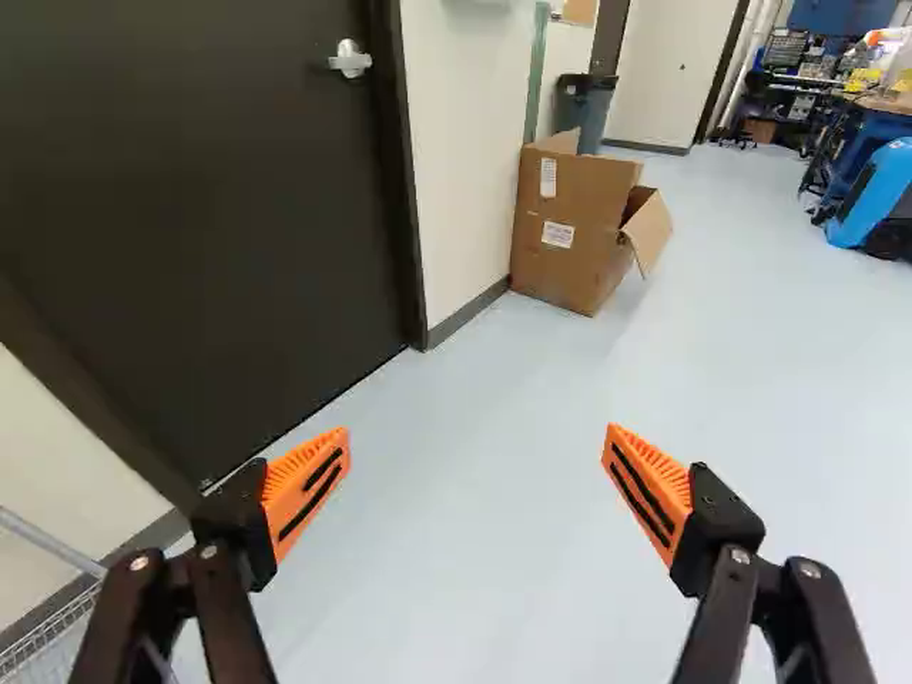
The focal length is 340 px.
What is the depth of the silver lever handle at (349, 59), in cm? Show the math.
True span ≈ 8.1 cm
Opposite edges: (336, 51), (365, 69)
Span in pixels = sqrt((365 - 336)^2 + (69 - 51)^2) = 34 px
Distance from the camera = focal length * true span / span in pixels = 340 * 8.1 / 34 = 81.0 cm
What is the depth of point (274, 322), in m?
1.00
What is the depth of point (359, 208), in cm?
105.6
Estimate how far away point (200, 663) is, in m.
0.73
